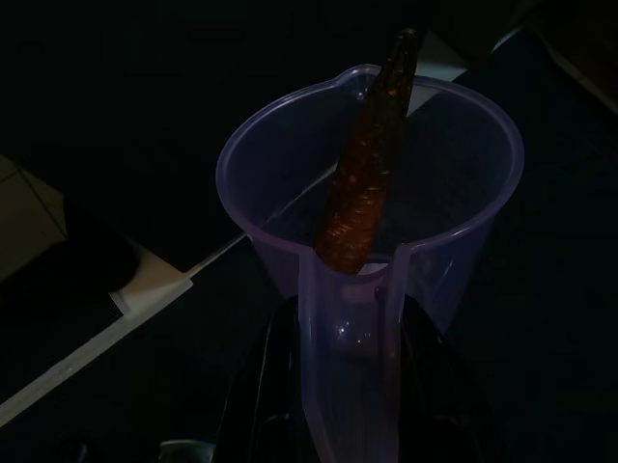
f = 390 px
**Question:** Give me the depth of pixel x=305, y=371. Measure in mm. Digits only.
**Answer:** 86

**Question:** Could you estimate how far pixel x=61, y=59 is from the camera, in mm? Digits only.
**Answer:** 216

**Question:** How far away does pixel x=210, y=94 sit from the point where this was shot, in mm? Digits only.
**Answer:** 320

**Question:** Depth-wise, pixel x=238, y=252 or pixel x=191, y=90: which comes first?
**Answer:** pixel x=191, y=90

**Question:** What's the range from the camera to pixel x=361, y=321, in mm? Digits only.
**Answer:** 97

